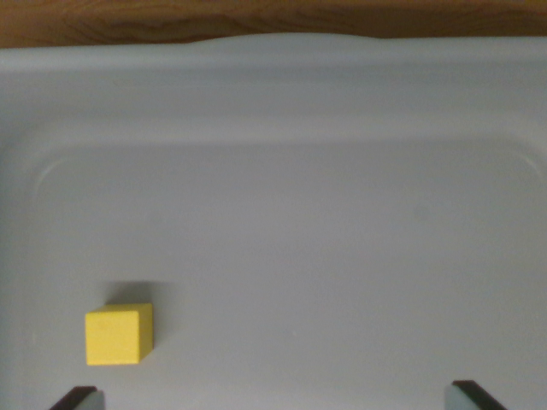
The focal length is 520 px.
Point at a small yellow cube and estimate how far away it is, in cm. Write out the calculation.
Position in the image: (118, 329)
Edges: (85, 335), (152, 333)
Apparent size = sqrt((152 - 85)^2 + (335 - 333)^2) = 67 px
Real size: about 5.6 cm
Depth = focal length * real size / apparent size = 520 * 5.6 / 67 = 43.5 cm
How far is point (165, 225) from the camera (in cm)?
48.1
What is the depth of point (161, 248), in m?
0.480
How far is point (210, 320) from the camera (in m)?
0.476
